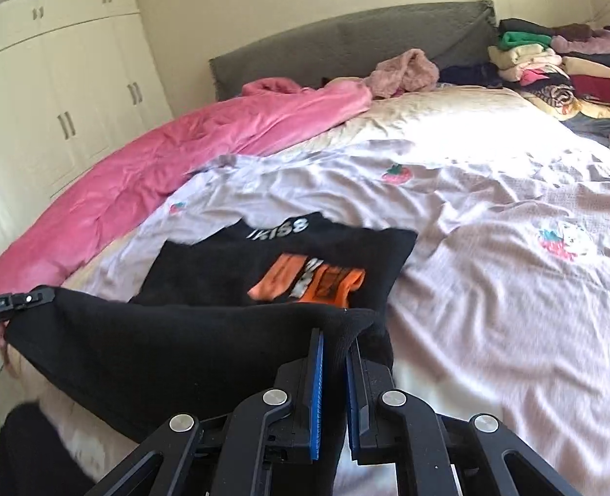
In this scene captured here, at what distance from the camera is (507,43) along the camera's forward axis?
107.2cm

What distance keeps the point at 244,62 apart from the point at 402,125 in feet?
5.79

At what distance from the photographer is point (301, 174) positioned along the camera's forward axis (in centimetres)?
59.0

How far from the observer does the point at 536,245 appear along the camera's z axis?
25.6 cm

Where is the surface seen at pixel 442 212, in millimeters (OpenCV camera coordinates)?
(166, -45, 338)

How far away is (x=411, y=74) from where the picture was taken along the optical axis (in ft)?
4.59

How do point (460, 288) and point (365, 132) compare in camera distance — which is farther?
point (365, 132)

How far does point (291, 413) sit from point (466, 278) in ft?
0.83

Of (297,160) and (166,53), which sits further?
(166,53)

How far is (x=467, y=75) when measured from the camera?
4.532 feet

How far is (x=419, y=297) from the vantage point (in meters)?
0.27

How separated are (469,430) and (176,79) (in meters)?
3.19

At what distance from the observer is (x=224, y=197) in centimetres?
64.5

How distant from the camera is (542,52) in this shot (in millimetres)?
934

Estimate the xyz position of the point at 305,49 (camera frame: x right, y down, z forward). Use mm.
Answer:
(-27, -1424, 1817)

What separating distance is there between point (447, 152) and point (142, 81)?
9.501 feet

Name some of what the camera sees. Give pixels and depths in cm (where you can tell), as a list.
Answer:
- shirt (287,262): 35.7 cm
- bed (458,105)
- sheet (507,237): 27.5 cm
- headboard (336,42): 172.0 cm
- quilt (165,164): 92.7 cm
